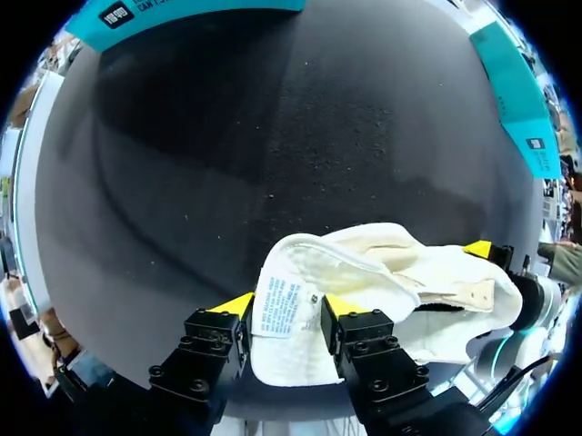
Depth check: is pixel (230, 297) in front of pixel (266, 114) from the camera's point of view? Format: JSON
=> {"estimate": false}
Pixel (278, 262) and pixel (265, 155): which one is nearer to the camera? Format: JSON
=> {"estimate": "pixel (278, 262)"}
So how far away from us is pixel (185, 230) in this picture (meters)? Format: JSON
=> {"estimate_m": 0.16}
